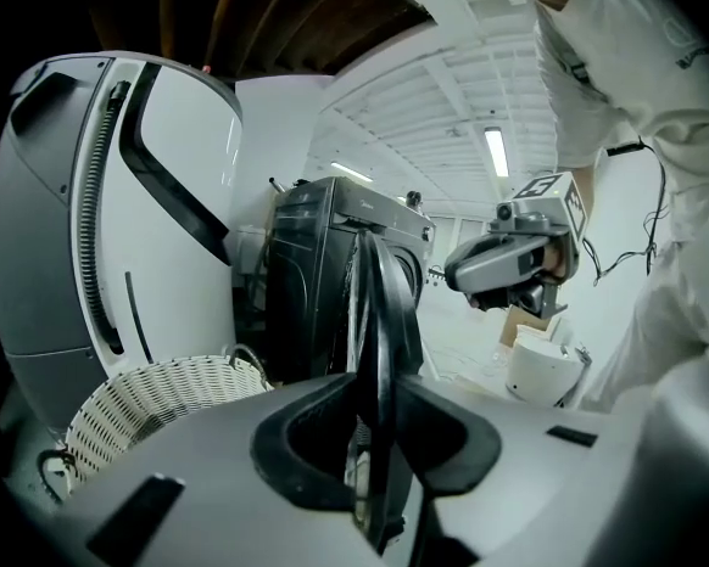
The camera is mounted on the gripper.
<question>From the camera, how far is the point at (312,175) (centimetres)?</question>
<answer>380.7</answer>
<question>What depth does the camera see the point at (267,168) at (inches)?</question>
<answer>56.8</answer>
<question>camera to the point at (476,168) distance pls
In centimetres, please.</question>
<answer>265.3</answer>
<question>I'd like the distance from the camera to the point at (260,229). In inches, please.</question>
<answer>49.7</answer>
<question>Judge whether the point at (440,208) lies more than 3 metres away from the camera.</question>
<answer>Yes</answer>
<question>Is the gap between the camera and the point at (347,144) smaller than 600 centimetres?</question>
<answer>Yes</answer>
